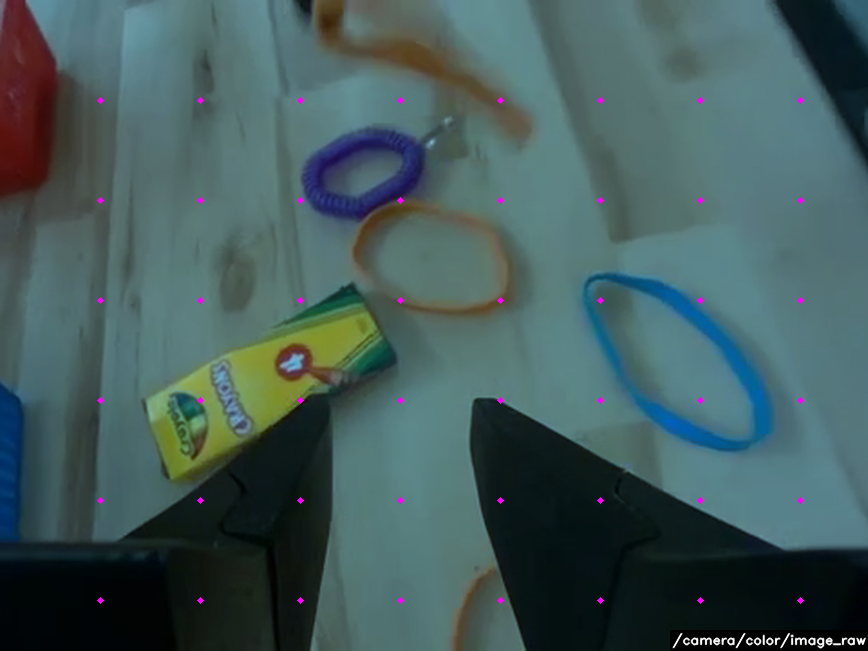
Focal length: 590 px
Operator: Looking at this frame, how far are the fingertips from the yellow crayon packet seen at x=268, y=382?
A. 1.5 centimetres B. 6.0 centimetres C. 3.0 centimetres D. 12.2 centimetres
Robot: D.
